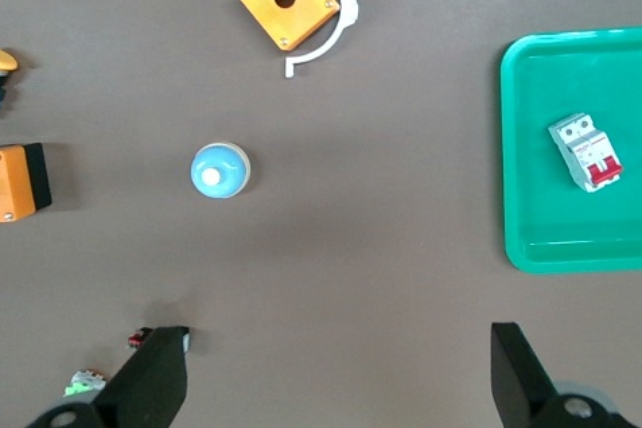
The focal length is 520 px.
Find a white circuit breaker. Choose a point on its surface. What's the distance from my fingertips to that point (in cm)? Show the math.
Where the fingertips would meet: pixel (337, 334), depth: about 16.4 cm
White circuit breaker: pixel (591, 159), depth: about 51.3 cm
Forward = object depth - fingertip depth = 51.3 - 16.4 = 34.9 cm
Right of the fingertips: about 22.7 cm
Down from the fingertips: about -4.5 cm
Straight-line distance = sqrt(forward^2 + right^2 + down^2) = sqrt(34.9^2 + 22.7^2 + (-4.5)^2) = 41.9 cm
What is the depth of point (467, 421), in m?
0.642
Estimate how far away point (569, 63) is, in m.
0.565
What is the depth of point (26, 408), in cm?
66.3
